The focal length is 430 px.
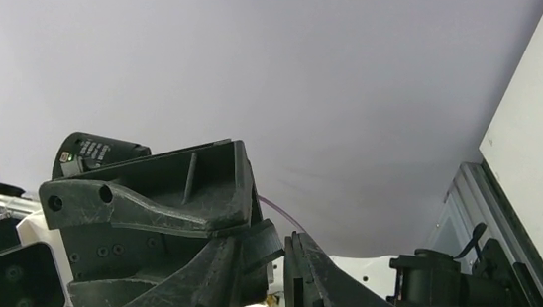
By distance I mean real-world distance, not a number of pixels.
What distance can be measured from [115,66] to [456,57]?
564 mm

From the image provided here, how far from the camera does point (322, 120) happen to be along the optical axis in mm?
757

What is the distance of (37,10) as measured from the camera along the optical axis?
72.5 centimetres

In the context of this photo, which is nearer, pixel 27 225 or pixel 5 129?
pixel 27 225

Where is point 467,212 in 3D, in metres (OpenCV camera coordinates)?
(0.322, 0.097, 0.701)

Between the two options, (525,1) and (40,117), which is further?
(40,117)

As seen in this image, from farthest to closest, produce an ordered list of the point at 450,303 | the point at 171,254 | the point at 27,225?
the point at 450,303 → the point at 27,225 → the point at 171,254

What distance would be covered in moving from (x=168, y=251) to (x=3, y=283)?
0.089 meters

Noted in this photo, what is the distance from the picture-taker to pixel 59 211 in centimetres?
20.4

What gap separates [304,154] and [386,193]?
0.176 metres

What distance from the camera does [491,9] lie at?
637 mm

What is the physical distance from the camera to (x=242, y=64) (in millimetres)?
725

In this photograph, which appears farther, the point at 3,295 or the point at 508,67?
the point at 508,67

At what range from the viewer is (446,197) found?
2.633 ft

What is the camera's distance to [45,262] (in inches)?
9.09

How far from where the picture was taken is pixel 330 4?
66.3 cm

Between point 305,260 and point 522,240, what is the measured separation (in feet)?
1.785

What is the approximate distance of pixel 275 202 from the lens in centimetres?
85.8

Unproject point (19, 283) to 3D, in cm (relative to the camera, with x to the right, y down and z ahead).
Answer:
(-13.3, 6.8, 22.0)

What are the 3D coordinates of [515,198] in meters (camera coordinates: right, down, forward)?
(0.331, 0.061, 0.576)

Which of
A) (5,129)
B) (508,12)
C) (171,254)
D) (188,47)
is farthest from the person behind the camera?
(5,129)

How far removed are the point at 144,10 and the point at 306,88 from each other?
290 mm

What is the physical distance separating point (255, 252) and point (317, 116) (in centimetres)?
62.4
